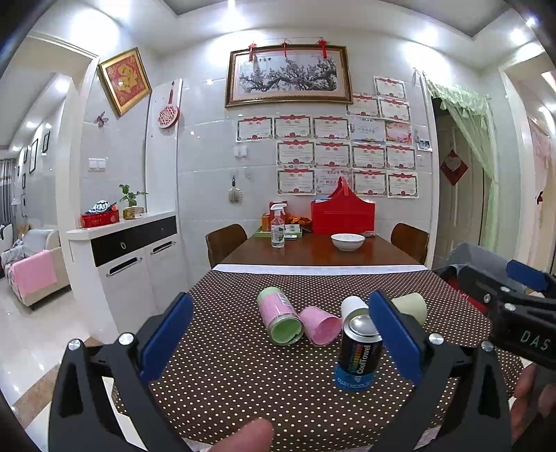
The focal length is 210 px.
I need to know which of the surface at (108, 263) and the surface at (205, 222) is farther from the camera. Tell me briefly.
The surface at (205, 222) is farther.
How far away does the surface at (297, 349) sit from the point where this was shot? Tell me briefly.
About 36cm.
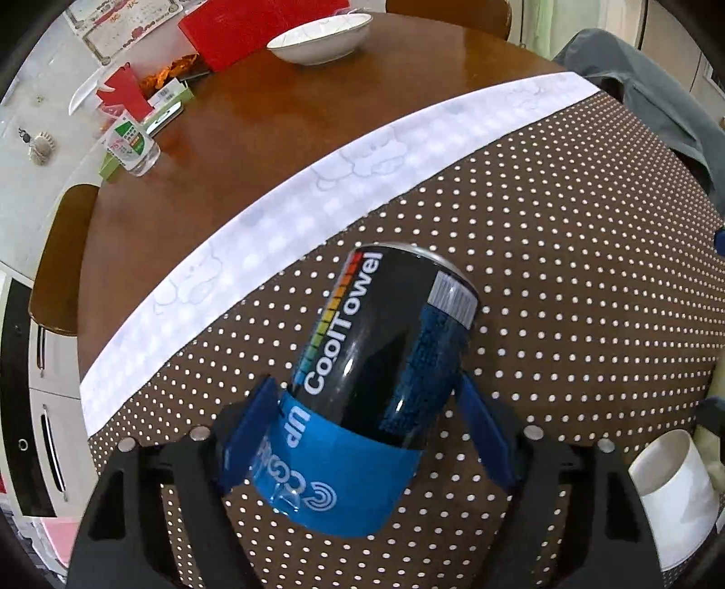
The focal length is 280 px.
I need to know which of the surface at (284, 83) and the surface at (177, 214) is farther from the camera. Tell me briefly.
The surface at (284, 83) is farther.
How far away does the surface at (531, 359) sit from the point where this was shot? Tell me briefly.
About 13cm.
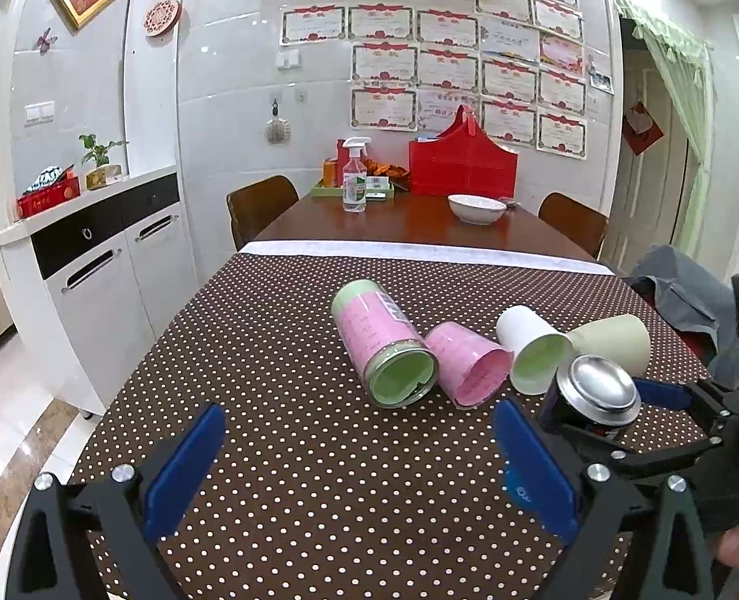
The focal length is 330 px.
I need to know which of the surface at (487, 199) and the surface at (537, 172) is farther from the camera. Tell me briefly.
The surface at (537, 172) is farther.
How far away does the surface at (228, 487) sit from the point where this was shot? Tell me briefly.
About 20cm.
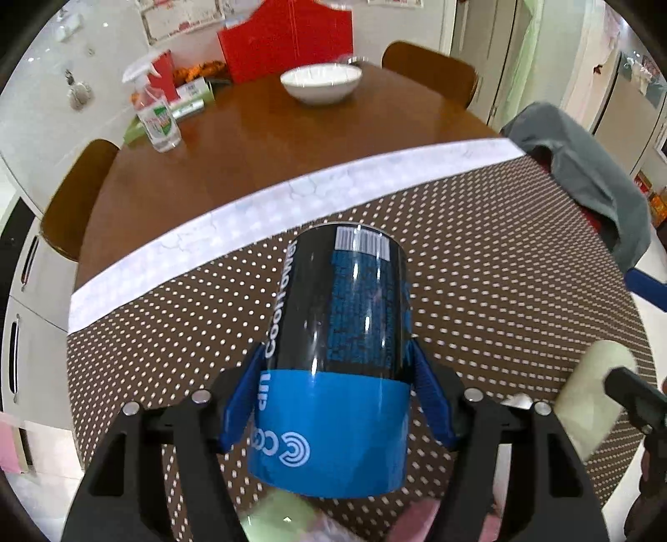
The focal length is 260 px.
I need to know which of the surface at (325, 465) and the surface at (273, 122) is farther from the camera. Tell me briefly.
The surface at (273, 122) is farther.
How far away does the surface at (488, 239) sit from the point where this was shot? Tell me briefly.
About 25cm.
